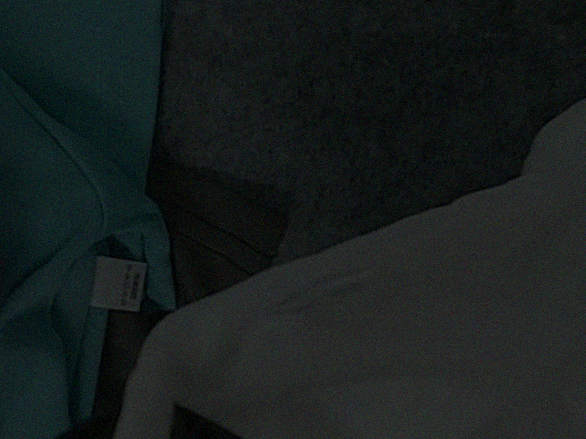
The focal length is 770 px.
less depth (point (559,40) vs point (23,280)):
Point (23,280)
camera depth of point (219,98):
215 mm
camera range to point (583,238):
187 mm
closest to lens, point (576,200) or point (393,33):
Point (576,200)
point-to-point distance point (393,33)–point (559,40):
43 mm
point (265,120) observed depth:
216 mm
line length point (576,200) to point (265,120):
81 mm
